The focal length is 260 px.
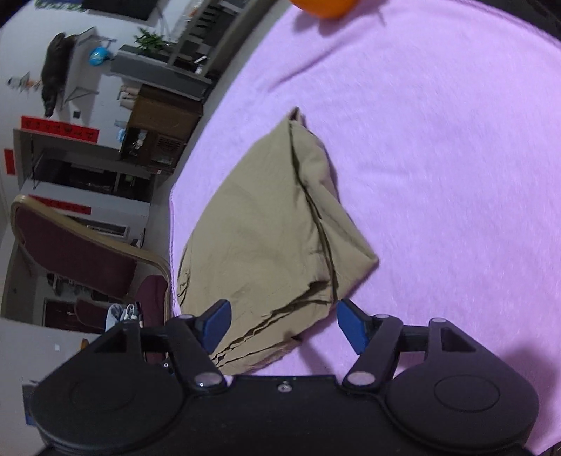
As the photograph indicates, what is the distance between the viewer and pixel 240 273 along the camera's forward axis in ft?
0.826

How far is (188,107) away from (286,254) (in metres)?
2.322

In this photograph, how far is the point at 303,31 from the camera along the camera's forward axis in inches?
11.62

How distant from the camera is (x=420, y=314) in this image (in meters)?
0.142

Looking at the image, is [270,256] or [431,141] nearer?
[431,141]

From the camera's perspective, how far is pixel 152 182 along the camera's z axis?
3453 mm

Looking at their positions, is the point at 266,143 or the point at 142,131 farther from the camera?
the point at 142,131

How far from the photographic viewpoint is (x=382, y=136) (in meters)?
0.182

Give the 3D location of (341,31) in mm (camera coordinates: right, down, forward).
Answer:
(65, -250, 228)

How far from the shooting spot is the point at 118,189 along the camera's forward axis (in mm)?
3482

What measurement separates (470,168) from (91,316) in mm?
2893

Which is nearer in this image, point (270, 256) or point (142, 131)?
point (270, 256)

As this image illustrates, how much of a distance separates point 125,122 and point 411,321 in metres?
2.856

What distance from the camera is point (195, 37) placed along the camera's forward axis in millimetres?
1573

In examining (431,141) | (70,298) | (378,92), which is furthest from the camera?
(70,298)

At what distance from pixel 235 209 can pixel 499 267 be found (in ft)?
0.795

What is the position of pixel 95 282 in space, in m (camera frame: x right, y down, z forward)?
(-0.621, 0.130, 0.679)

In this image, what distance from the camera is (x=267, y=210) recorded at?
236 millimetres

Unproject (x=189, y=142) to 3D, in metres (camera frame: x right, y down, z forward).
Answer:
(-0.898, -0.930, 2.191)

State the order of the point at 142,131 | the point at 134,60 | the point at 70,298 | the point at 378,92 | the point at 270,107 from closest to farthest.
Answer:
1. the point at 378,92
2. the point at 270,107
3. the point at 134,60
4. the point at 142,131
5. the point at 70,298

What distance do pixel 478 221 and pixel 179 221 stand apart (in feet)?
1.920

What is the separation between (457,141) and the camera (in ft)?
0.437
